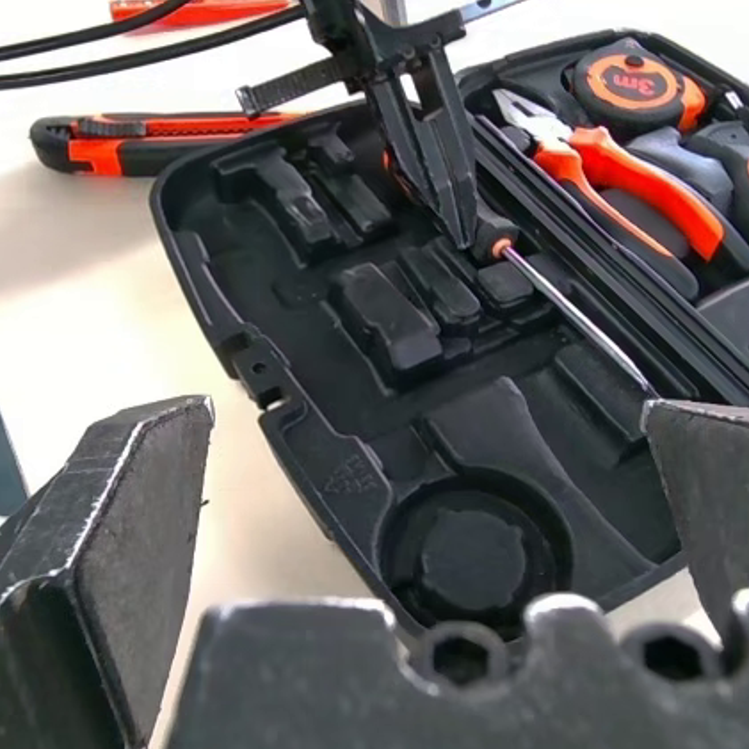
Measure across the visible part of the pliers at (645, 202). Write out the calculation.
Actual size ~ 13.5 cm
Edge pixels: (495, 98), (746, 273)
Apparent size = sqrt((746 - 495)**2 + (273 - 98)**2) = 306 px
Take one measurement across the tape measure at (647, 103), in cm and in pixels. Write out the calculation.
Actual size ~ 6.1 cm
Edge pixels: (583, 58), (686, 131)
Apparent size = sqrt((686 - 583)**2 + (131 - 58)**2) = 126 px
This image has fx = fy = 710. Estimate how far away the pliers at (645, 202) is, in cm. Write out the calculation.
Distance = focal length * actual size / apparent size = 710 * 13.5 / 306 = 31.3 cm
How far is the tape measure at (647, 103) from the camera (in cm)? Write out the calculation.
Distance = focal length * actual size / apparent size = 710 * 6.1 / 126 = 34.4 cm
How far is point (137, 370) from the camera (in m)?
0.26
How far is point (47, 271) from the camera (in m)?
0.29
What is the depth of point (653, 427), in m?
0.10
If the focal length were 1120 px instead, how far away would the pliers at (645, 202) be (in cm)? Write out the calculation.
Distance = focal length * actual size / apparent size = 1120 * 13.5 / 306 = 49.4 cm
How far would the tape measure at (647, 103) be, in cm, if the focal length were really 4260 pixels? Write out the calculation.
Distance = focal length * actual size / apparent size = 4260 * 6.1 / 126 = 206.2 cm
